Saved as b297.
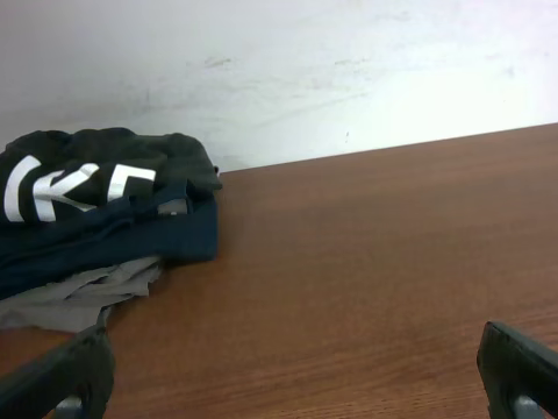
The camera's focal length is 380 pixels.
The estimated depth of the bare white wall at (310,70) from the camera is 559 millimeters.
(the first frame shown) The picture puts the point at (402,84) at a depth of 576 millimeters.
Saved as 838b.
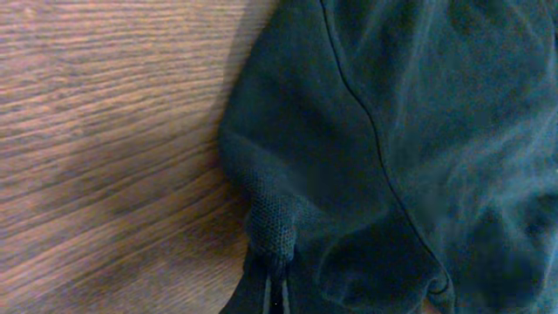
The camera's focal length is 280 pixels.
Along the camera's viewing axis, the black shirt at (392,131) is 171 millimeters out.
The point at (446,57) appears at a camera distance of 210 millimeters.
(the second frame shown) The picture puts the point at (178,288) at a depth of 106 millimeters.
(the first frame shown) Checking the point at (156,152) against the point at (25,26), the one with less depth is the point at (156,152).
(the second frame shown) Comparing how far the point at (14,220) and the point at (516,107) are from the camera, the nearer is the point at (14,220).
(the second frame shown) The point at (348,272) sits 153 millimeters from the camera.
